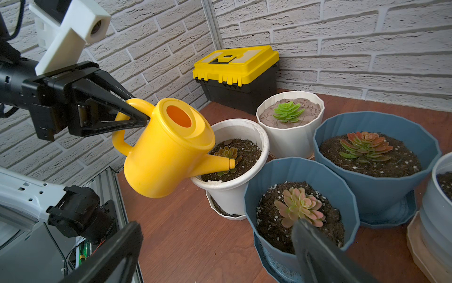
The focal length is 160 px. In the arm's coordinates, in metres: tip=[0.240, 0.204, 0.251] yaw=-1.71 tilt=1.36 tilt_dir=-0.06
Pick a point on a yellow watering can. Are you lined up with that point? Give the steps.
Yellow watering can: at (166, 151)
Where the gripper would land, going straight down: below the picture
Error right in the picture ~ -0.076 m
Error up in the picture ~ 0.103 m
Picture right, in the arm's axes = (cos(yaw), sin(yaw)) = (cos(-1.71), sin(-1.71)) = (-0.139, -0.990)
Picture up, in the arm's axes = (-sin(yaw), cos(yaw)) = (0.990, -0.139)
Move = error right * picture right + error up * picture up = -0.076 * (-0.139, -0.990) + 0.103 * (0.990, -0.139) = (0.113, 0.061) m
New position = tip + move = (0.240, 0.204) + (0.113, 0.061) = (0.353, 0.265) m
Distance to move = sqrt(0.113**2 + 0.061**2) = 0.128 m
Lined up (within 0.02 m)? 0.128 >= 0.02, so no
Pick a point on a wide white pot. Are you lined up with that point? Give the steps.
Wide white pot: at (264, 137)
Where the gripper would land, going straight down: below the picture
Error right in the picture ~ 0.048 m
Error up in the picture ~ 0.181 m
Picture right, in the arm's axes = (cos(yaw), sin(yaw)) = (cos(-1.71), sin(-1.71)) = (-0.139, -0.990)
Picture up, in the arm's axes = (-sin(yaw), cos(yaw)) = (0.990, -0.139)
Move = error right * picture right + error up * picture up = 0.048 * (-0.139, -0.990) + 0.181 * (0.990, -0.139) = (0.173, -0.073) m
New position = tip + move = (0.240, 0.204) + (0.173, -0.073) = (0.413, 0.131) m
Distance to move = sqrt(0.173**2 + (-0.073)**2) = 0.188 m
Lined up (within 0.02 m)? 0.188 >= 0.02, so no
